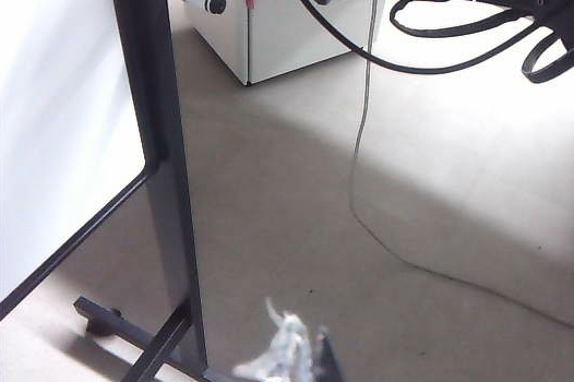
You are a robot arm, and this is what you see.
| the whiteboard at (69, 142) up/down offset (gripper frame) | down by 4in |
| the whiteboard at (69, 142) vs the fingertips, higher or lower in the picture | higher |
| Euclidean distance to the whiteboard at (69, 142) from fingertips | 13in |
